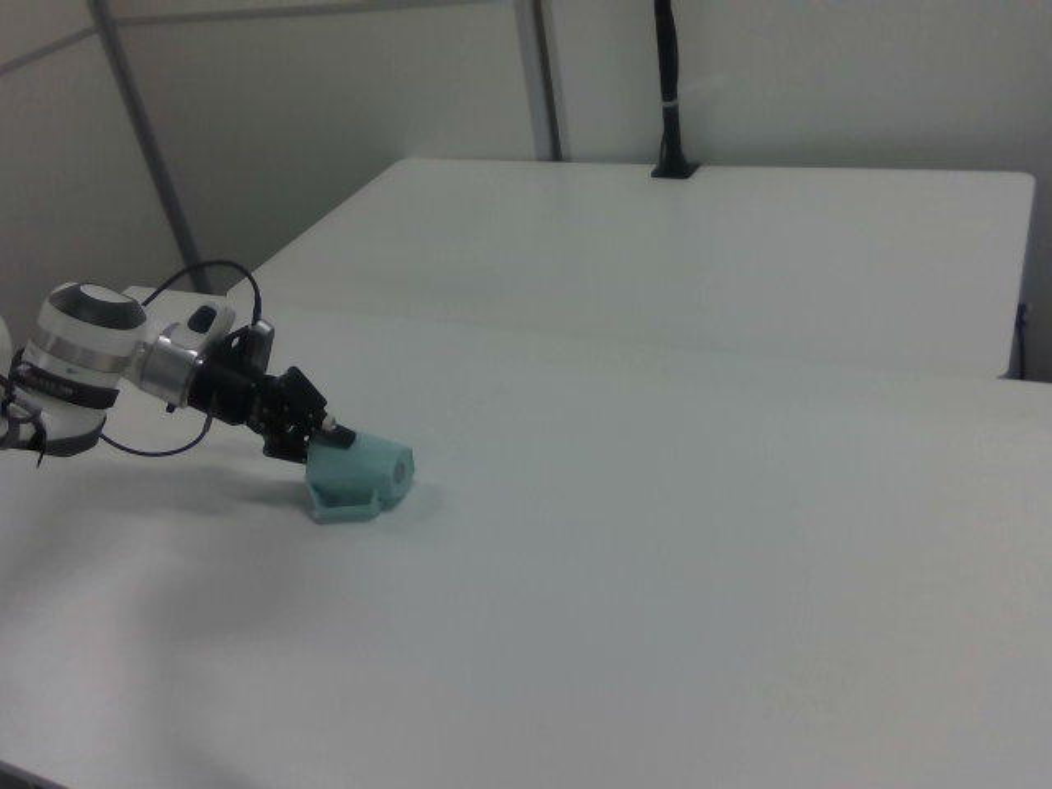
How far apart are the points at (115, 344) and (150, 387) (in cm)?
9.5
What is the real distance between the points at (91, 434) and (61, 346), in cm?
10.1
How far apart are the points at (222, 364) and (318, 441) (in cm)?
13.6
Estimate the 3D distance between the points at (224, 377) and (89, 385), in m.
0.141
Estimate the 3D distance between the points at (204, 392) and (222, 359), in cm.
4.3
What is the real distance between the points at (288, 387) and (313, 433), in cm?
7.4
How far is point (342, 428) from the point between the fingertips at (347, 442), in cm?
2.0
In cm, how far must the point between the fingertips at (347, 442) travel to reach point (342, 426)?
2.2
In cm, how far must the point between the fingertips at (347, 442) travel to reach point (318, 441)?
3.3
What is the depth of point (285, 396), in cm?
112.3
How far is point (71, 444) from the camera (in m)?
1.035
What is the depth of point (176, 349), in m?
1.105
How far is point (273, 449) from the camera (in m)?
1.166
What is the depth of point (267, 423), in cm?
113.5
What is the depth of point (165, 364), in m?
1.101
